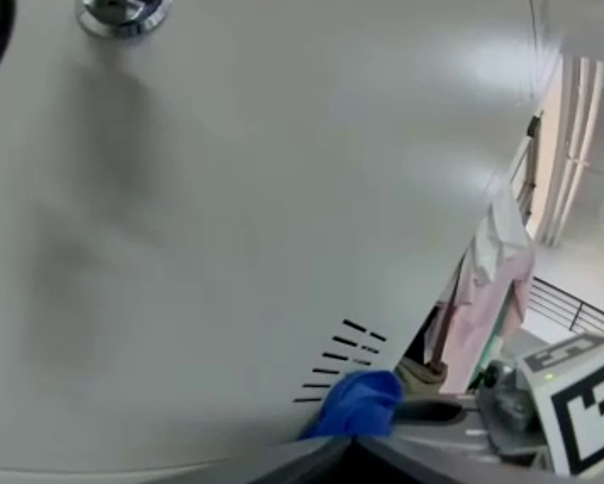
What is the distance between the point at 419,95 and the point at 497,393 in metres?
0.181

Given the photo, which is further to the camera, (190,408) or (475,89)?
(475,89)

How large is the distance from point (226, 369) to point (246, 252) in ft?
0.167

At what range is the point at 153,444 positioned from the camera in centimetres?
8.2

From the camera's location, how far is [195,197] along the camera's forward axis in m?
0.075

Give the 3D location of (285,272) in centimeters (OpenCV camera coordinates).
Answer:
(-0.7, 1.2, 10.3)

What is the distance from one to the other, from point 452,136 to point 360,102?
3.30 inches

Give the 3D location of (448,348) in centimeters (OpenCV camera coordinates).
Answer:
(47.9, 33.4, 69.6)

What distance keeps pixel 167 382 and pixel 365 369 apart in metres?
0.144

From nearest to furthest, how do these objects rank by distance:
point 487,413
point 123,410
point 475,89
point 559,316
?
1. point 123,410
2. point 487,413
3. point 475,89
4. point 559,316

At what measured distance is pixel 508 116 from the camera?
0.190 metres

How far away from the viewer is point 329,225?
0.109 m

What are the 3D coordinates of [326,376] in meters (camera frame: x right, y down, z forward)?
(0.014, 0.083, 0.144)

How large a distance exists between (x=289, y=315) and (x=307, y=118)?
0.257 feet

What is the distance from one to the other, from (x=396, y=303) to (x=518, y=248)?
923 mm

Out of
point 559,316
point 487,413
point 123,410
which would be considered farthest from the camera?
point 559,316

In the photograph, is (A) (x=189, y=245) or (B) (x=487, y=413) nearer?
(A) (x=189, y=245)

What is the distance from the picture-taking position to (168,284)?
76 mm

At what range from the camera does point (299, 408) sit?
138mm

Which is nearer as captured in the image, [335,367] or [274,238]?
[274,238]

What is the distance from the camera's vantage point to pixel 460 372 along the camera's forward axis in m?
0.676

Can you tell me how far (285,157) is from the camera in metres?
0.088

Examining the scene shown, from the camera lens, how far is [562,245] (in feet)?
13.042
